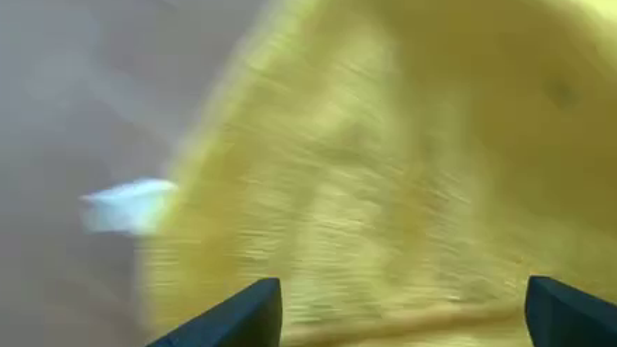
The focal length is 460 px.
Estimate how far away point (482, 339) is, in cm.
14.8
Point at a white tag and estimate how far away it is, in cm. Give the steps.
Position in the image: (125, 207)
Opposite edges: (124, 185), (137, 236)
Size in the image = sqrt((137 - 124)**2 + (236 - 185)**2) = 53 px
Actual size ~ 2.1 cm
Depth = focal length * actual size / size in the image = 460 * 2.1 / 53 = 18.2 cm
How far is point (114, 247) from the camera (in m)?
0.18
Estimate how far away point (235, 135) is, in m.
0.16
